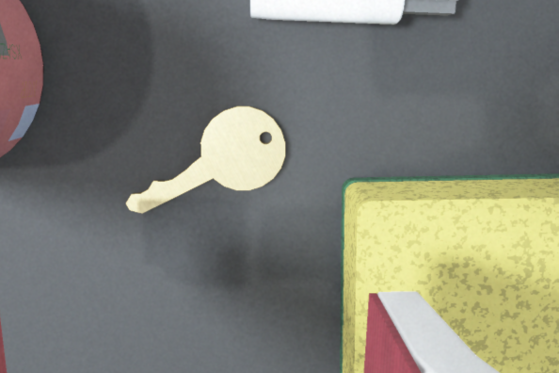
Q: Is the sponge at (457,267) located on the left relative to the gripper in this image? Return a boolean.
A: False
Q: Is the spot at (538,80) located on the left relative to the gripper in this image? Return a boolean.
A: False
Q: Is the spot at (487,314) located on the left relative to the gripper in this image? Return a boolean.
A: False
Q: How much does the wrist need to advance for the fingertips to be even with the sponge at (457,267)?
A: The sponge at (457,267) is 3.6 centimeters ahead.
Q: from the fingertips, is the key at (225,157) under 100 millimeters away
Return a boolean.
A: True
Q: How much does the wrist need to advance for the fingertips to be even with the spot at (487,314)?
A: Close to 3.5 centimeters.
